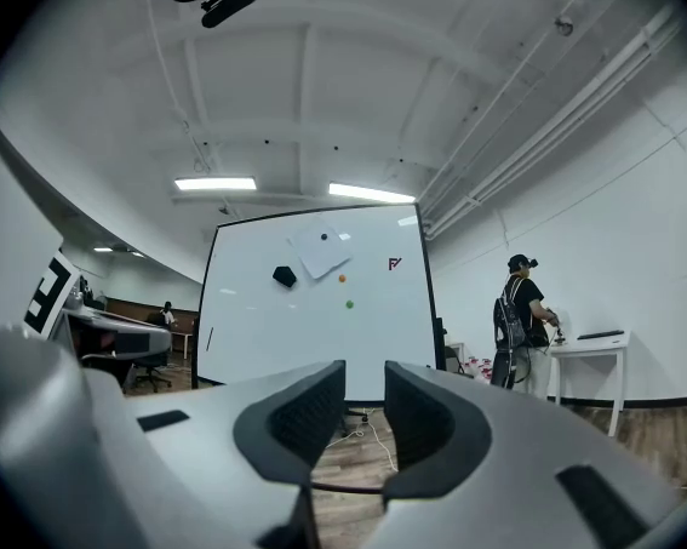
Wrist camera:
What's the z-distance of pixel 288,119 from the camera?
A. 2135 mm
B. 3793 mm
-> A.
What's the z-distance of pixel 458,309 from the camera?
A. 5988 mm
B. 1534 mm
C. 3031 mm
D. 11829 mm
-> C.
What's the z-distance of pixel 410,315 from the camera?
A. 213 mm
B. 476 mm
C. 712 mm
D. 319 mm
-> C.
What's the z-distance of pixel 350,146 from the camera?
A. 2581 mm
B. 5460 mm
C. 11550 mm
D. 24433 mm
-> A.
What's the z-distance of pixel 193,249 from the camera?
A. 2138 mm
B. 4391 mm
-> B.
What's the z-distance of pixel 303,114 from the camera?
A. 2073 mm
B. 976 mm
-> A.
